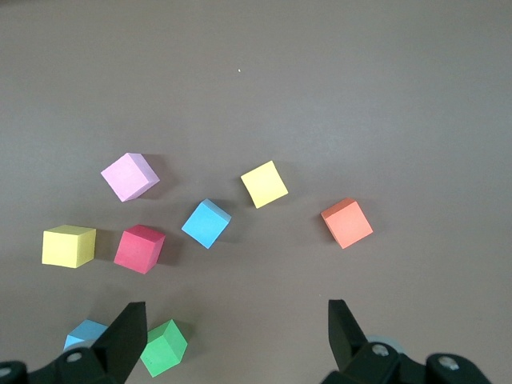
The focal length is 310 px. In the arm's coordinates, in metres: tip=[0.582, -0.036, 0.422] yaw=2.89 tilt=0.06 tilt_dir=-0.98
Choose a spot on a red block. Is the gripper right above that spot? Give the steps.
Red block: at (141, 243)
Where the gripper would land: (260, 207)
Gap right in the image: about -0.207 m
Gap up in the image: about -0.054 m
Image right, in the arm's axes = (cos(yaw), sin(yaw)) = (cos(2.89), sin(2.89)) = (-0.969, 0.249)
Image up, in the arm's axes = (-sin(yaw), cos(yaw)) = (-0.249, -0.969)
Move = gap right * image right + gap up * image up = -0.207 * (-0.969, 0.249) + (-0.054) * (-0.249, -0.969) = (0.214, 0.001) m
Target = tip + move = (0.582, -0.036) + (0.214, 0.001) = (0.796, -0.035) m
Length of the move = sqrt(0.214^2 + 0.001^2) = 0.214 m
Lined up (within 0.02 m)? 0.214 >= 0.02, so no
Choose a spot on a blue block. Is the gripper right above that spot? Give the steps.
Blue block: at (209, 220)
Where the gripper would land: (260, 207)
Gap right in the image: about -0.086 m
Gap up in the image: about -0.014 m
Image right, in the arm's axes = (cos(yaw), sin(yaw)) = (cos(2.89), sin(2.89)) = (-0.969, 0.249)
Image up, in the arm's axes = (-sin(yaw), cos(yaw)) = (-0.249, -0.969)
Move = gap right * image right + gap up * image up = -0.086 * (-0.969, 0.249) + (-0.014) * (-0.249, -0.969) = (0.087, -0.008) m
Target = tip + move = (0.582, -0.036) + (0.087, -0.008) = (0.669, -0.044) m
Length of the move = sqrt(0.087^2 + (-0.008)^2) = 0.087 m
Lined up (within 0.02 m)? 0.087 >= 0.02, so no
